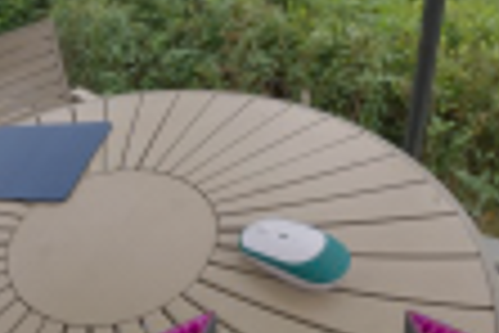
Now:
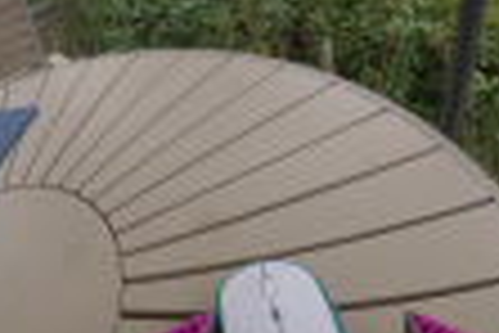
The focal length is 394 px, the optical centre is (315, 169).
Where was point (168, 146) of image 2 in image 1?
[226, 150]
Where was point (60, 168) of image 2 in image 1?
[150, 160]
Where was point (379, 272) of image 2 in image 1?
[364, 211]
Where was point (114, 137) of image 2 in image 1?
[185, 144]
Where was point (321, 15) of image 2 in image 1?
[301, 68]
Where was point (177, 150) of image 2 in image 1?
[233, 152]
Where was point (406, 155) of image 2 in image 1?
[376, 158]
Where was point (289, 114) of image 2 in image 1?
[302, 135]
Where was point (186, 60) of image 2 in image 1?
[219, 98]
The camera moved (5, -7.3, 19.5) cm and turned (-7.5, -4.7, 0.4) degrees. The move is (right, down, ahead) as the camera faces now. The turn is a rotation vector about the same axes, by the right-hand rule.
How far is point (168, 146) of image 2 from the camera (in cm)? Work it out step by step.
In image 1: (226, 150)
Lens distortion: too large to triangulate
Estimated depth ≈ 32.4 cm
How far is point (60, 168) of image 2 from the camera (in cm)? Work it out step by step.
In image 1: (150, 160)
Lens distortion: too large to triangulate
Estimated depth ≈ 29.6 cm
